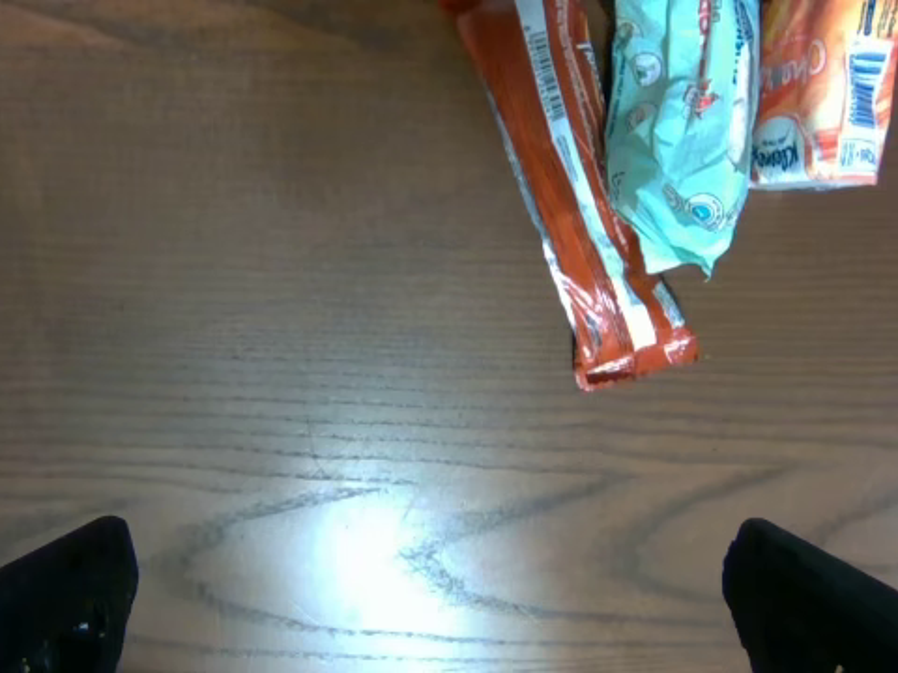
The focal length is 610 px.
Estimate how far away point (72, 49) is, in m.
0.22
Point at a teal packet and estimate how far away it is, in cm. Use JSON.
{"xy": [687, 40], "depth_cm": 20.6}
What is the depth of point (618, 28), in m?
0.22
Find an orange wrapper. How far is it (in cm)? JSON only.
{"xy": [524, 36], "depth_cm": 21.3}
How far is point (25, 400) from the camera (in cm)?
24.3
